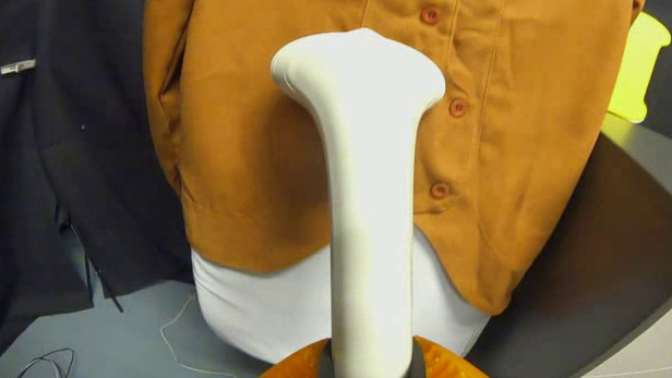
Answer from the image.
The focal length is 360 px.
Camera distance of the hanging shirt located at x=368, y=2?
It's 0.235 m away.
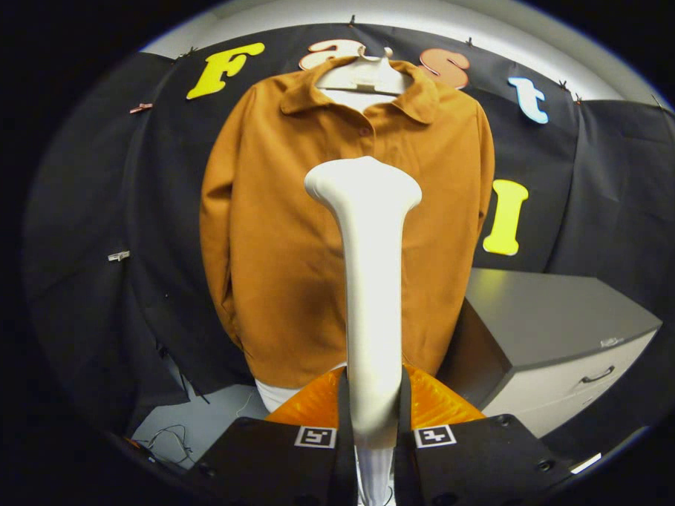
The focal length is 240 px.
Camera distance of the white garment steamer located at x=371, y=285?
It's 0.118 m away.
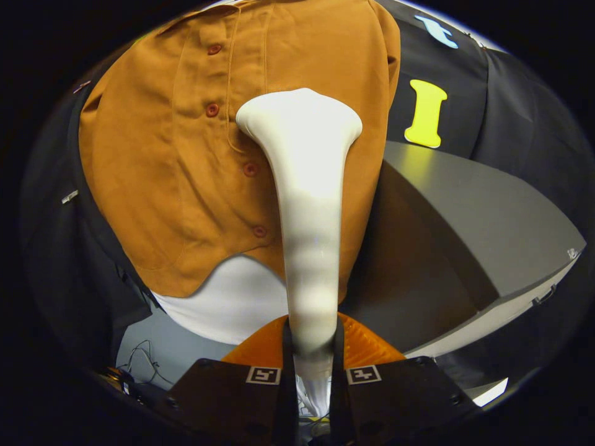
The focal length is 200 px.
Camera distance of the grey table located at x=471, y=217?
It's 0.089 m away.
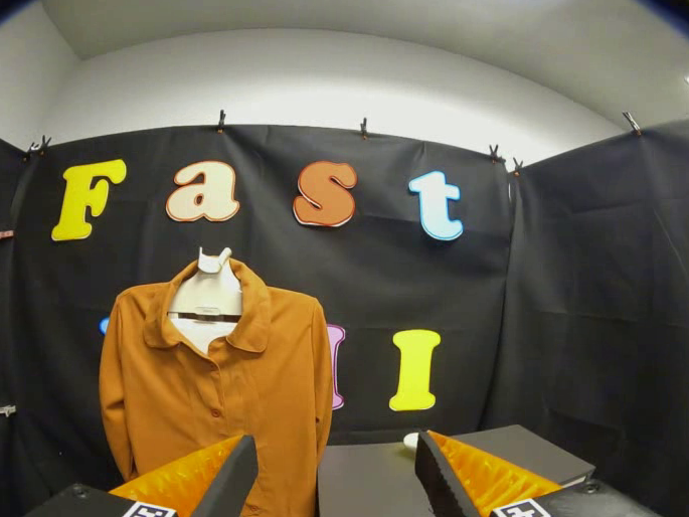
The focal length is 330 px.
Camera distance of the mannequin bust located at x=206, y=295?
It's 0.539 m away.
